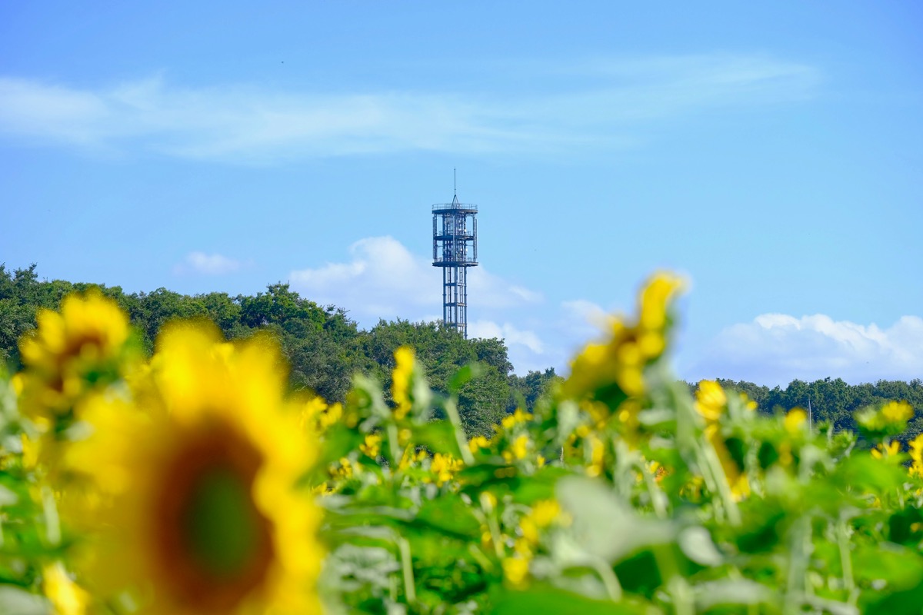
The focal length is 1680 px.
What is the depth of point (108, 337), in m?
2.042
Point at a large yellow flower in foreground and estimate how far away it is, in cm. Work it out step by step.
Location: (73, 351)
Opposite edges: (27, 410), (114, 300)
Span in the image = sqrt((114 - 27)^2 + (410 - 300)^2) = 140 px
True span ≈ 17.0 cm
Depth = focal length * true span / span in the image = 1680 * 17.0 / 140 = 204.0 cm
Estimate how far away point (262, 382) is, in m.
1.956
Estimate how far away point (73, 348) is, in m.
2.046
